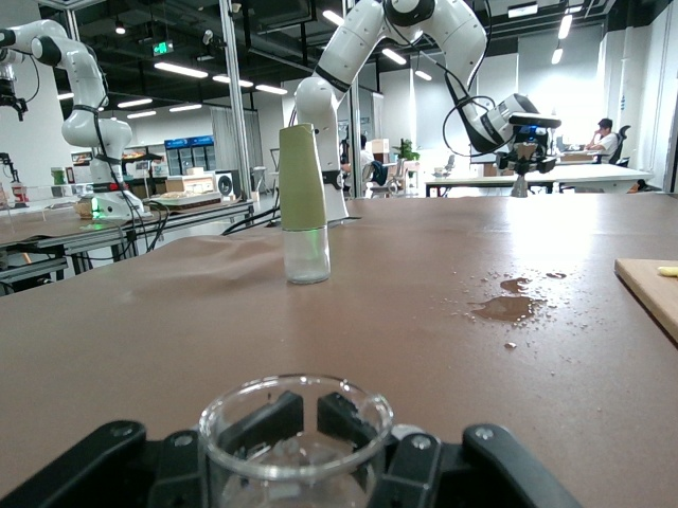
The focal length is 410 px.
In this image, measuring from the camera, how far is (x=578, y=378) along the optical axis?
1.086ft

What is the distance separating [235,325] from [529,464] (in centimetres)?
42.5

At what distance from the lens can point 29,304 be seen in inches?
23.85

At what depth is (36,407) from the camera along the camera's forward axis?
33.2 centimetres

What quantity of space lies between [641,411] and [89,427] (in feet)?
1.315

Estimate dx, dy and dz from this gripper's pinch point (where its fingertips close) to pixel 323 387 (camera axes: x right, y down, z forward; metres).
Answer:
(0.004, -0.011, -0.012)

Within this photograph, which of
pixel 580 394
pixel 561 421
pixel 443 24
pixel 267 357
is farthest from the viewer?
pixel 443 24

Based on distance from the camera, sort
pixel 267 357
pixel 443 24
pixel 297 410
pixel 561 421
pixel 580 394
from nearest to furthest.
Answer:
1. pixel 297 410
2. pixel 561 421
3. pixel 580 394
4. pixel 267 357
5. pixel 443 24

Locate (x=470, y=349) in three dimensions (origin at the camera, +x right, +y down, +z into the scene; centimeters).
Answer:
(12.3, 9.0, 39.1)

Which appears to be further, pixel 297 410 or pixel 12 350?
pixel 12 350

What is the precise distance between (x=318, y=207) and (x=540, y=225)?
0.626m

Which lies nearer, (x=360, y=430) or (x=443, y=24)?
(x=360, y=430)

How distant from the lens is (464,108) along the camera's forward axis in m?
1.053

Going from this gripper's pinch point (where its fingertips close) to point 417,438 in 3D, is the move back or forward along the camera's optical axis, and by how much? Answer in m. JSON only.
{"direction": "back", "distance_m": 0.051}

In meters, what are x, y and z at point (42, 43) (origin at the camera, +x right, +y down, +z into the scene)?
(-1.083, -0.769, 1.474)

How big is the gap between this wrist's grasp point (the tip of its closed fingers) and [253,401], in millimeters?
32

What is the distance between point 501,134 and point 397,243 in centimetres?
43.2

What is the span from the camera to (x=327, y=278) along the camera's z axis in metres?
0.647

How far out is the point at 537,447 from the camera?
25.7 cm

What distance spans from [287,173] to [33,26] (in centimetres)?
157.3

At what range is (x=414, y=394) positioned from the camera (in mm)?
324

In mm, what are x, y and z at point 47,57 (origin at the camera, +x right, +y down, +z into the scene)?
(-1085, -730, 1496)

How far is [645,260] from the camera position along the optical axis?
57.4 cm

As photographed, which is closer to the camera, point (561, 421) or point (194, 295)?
point (561, 421)

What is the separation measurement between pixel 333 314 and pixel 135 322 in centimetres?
24.8

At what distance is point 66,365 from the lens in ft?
1.323

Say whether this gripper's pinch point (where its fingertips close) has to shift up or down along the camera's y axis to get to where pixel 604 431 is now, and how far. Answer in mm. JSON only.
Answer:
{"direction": "down", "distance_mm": 56}
